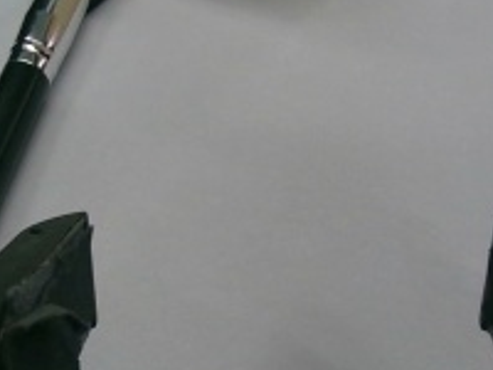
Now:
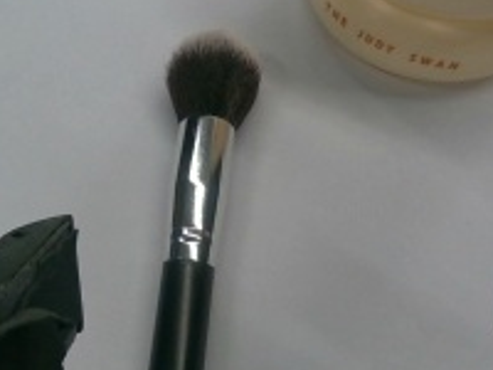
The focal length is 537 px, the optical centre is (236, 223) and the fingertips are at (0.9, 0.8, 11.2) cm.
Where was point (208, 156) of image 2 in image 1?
out of view
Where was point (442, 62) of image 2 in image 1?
out of view
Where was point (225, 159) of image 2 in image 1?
[76, 12]
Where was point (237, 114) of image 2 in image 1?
out of view
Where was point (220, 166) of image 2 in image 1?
[71, 16]
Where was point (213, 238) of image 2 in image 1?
[52, 56]
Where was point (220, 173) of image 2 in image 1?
[70, 21]
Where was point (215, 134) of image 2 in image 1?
out of view
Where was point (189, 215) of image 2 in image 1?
[35, 32]
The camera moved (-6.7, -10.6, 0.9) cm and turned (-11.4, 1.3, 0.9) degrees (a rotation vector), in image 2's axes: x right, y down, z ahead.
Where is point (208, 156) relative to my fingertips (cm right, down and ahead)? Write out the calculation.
Match in image 1: out of view, so can't triangulate
Estimated depth ≈ 17.8 cm
Right of the camera = (x − centre x) × depth / focal length = (208 − 236) × 17.8 / 537 = -0.9 cm
Down from the camera = (y − centre y) × depth / focal length = (156 − 223) × 17.8 / 537 = -2.2 cm
From the fingertips = (right, down, depth) − fingertips = (-0.9, -2.2, 17.8) − (0.9, 0.8, 11.2) = (-1.8, -3.0, 6.6) cm
Between the fingers? no
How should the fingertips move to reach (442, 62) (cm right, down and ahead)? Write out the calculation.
Match in image 1: out of view, so can't triangulate
Estimated depth ≈ 18.6 cm
Right of the camera = (x − centre x) × depth / focal length = (442 − 236) × 18.6 / 537 = 7.1 cm
Down from the camera = (y − centre y) × depth / focal length = (62 − 223) × 18.6 / 537 = -5.6 cm
From the fingertips = (right, down, depth) − fingertips = (7.1, -5.6, 18.6) − (0.9, 0.8, 11.2) = (6.2, -6.4, 7.4) cm
Between the fingers? no
